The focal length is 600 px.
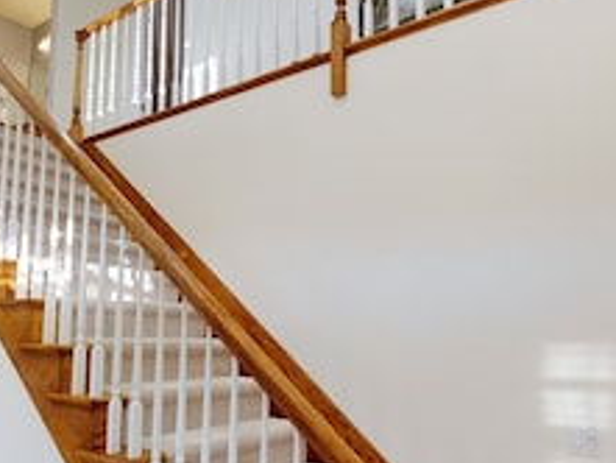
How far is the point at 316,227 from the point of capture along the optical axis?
2.95m

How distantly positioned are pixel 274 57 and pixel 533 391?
93.9 inches

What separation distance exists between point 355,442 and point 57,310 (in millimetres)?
1364

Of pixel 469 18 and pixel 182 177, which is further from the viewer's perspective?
pixel 182 177

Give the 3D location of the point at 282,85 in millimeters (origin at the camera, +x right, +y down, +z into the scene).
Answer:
(-98, -742, 3241)

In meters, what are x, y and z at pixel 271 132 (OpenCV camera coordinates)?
(-0.16, -0.50, 3.23)

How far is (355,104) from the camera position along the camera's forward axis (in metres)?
2.92

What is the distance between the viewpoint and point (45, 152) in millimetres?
3044

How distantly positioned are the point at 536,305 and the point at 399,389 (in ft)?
2.29

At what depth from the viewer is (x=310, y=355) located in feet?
9.37

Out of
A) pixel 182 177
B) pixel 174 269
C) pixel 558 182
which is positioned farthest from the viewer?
pixel 182 177

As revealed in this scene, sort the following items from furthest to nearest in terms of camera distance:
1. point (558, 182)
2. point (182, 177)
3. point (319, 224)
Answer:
point (182, 177)
point (319, 224)
point (558, 182)

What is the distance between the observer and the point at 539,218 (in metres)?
2.25

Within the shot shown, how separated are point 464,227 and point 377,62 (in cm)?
93

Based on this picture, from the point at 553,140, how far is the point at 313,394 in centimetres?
153

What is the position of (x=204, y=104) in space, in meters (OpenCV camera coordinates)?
(-0.56, -0.70, 3.60)

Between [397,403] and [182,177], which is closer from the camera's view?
[397,403]

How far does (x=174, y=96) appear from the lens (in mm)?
3970

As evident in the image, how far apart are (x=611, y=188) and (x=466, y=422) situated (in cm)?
105

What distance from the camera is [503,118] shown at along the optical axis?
2420mm

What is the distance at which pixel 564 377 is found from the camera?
2.08 meters

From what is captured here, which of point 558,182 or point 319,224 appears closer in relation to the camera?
point 558,182

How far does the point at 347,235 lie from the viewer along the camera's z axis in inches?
111
